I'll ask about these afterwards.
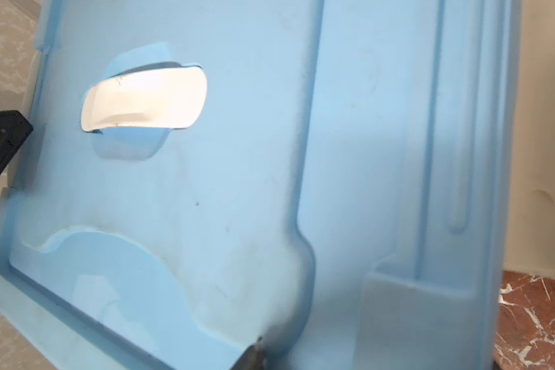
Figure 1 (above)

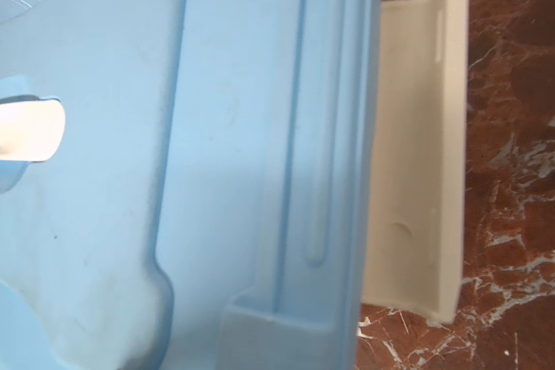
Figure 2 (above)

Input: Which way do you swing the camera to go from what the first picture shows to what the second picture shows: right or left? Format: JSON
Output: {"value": "right"}
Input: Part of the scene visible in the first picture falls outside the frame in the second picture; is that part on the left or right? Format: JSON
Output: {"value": "left"}
